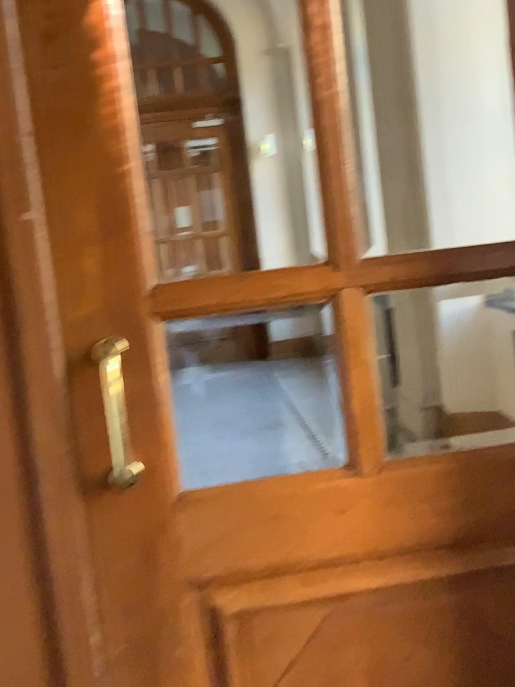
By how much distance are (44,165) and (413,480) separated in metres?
0.85

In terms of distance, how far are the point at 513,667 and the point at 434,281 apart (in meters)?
0.75

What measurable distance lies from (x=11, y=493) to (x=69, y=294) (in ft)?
1.15

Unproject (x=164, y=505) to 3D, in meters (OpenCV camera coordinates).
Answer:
(-0.16, 0.28, 1.58)

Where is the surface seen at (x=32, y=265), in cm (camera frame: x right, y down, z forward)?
(-37, -13, 147)

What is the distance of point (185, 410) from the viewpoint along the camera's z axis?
161 centimetres

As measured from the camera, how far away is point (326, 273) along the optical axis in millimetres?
1562

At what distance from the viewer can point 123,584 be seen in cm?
159

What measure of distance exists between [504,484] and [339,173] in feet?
2.14

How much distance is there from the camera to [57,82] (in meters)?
1.46

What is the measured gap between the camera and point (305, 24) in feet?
4.86

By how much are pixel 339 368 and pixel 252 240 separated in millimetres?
280

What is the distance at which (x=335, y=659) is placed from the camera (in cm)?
166

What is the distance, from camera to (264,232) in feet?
7.48

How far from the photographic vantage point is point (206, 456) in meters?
1.60

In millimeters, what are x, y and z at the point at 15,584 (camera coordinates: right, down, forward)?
(-411, 408, 1554)

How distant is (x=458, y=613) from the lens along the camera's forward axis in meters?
1.67

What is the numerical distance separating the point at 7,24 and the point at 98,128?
0.22 metres
